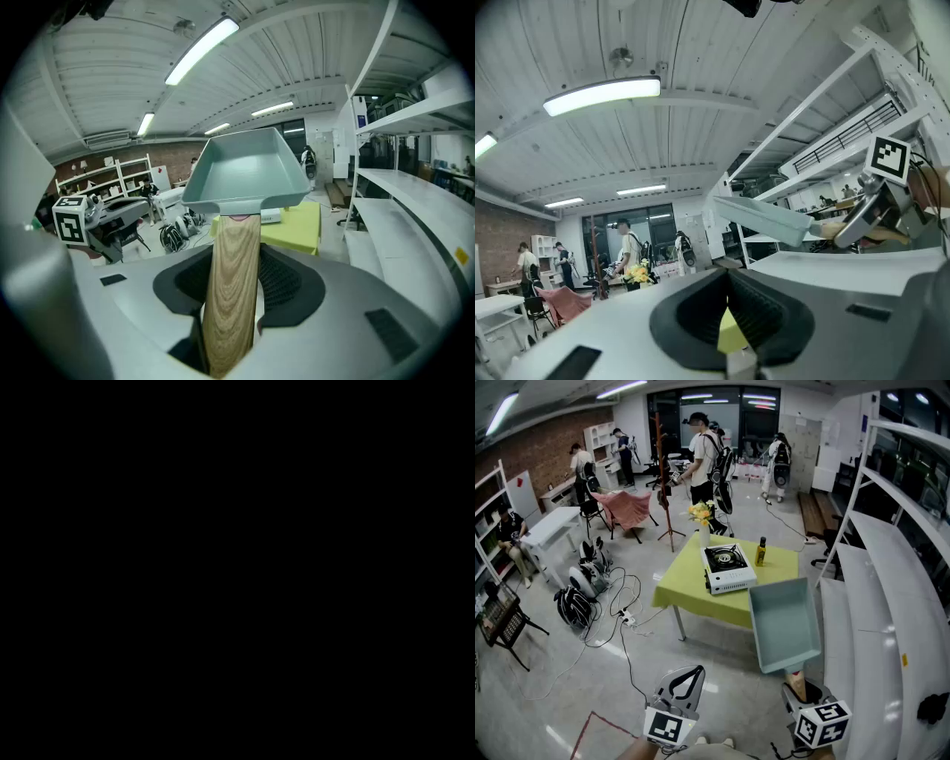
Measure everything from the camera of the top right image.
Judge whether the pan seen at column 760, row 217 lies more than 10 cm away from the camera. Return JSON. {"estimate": true}
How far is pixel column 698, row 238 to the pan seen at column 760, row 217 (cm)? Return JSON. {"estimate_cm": 434.6}
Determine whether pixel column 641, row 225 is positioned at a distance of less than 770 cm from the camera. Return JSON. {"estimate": true}
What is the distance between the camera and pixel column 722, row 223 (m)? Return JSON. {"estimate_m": 4.724}
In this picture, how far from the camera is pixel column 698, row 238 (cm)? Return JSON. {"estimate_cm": 422.6}
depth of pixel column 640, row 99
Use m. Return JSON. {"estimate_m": 1.240}
